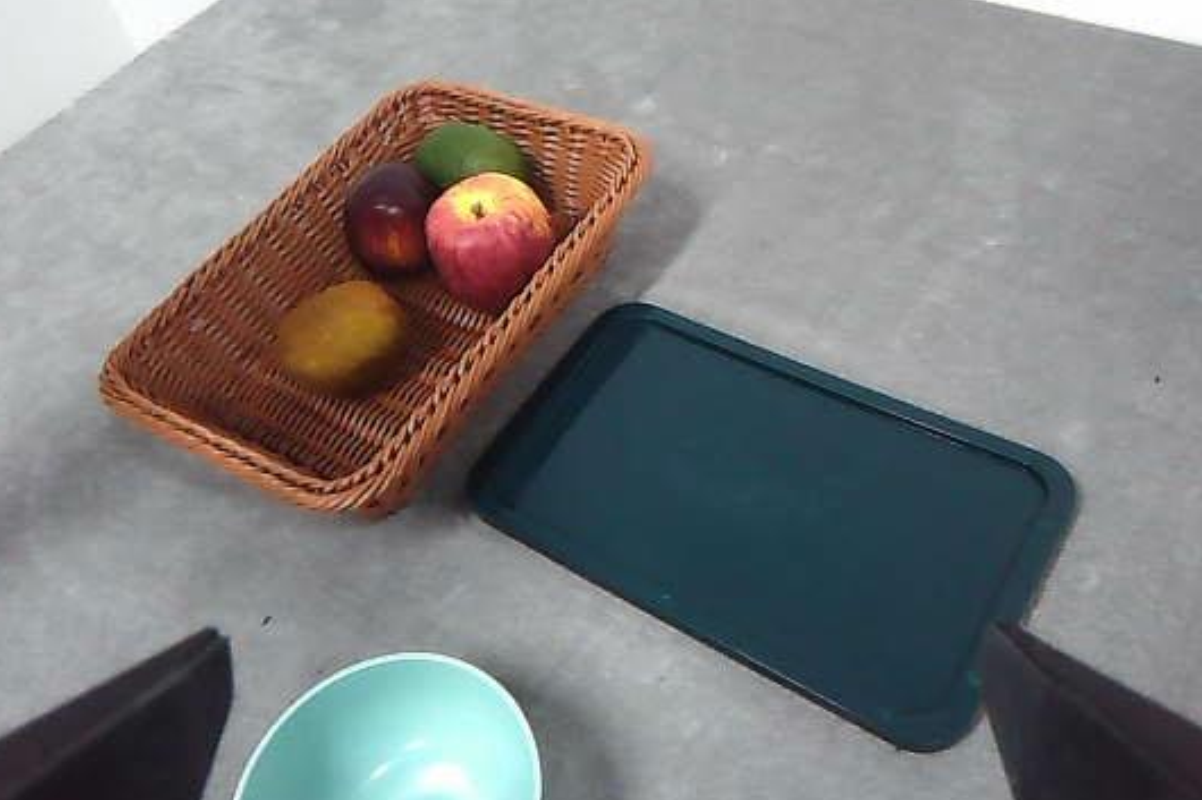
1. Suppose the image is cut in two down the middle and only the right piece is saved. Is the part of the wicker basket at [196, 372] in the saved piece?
no
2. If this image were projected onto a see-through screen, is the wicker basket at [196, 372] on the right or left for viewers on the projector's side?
left
